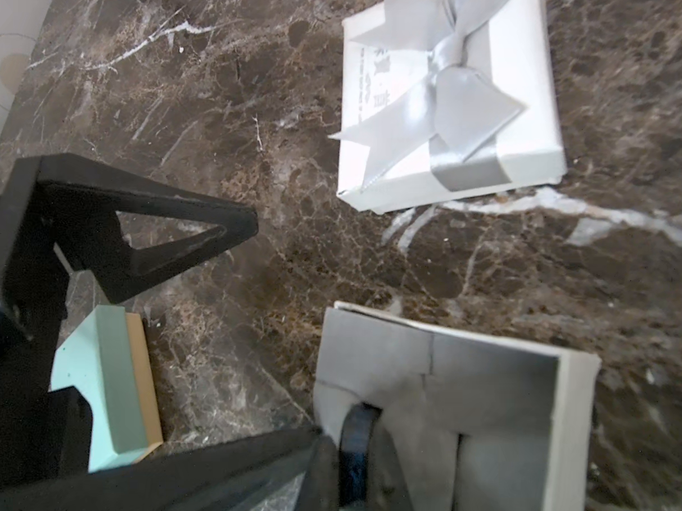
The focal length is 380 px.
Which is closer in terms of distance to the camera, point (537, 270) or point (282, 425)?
point (537, 270)

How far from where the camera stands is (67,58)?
0.419 m

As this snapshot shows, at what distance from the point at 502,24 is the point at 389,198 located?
6.3cm

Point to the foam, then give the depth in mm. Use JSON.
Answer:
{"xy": [486, 400], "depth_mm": 96}

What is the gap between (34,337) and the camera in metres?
0.121

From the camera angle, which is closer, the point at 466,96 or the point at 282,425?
the point at 466,96

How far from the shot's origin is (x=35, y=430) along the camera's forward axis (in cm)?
12.4

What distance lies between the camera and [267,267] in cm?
19.7

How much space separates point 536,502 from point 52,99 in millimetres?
532

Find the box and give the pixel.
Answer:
(574, 430)

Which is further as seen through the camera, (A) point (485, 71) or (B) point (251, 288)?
(B) point (251, 288)

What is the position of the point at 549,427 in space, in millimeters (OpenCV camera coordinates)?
(49, 37, 88)

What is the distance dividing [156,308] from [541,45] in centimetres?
23.4

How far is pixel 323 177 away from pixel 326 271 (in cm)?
4.6

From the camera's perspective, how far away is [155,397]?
0.221 meters

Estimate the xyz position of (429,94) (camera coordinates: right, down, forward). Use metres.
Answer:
(0.029, -0.049, 0.119)

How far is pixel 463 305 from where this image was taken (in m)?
0.140

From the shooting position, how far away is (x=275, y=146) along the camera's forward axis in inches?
8.38

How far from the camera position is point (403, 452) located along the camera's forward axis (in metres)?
0.101

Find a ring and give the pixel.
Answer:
(355, 464)
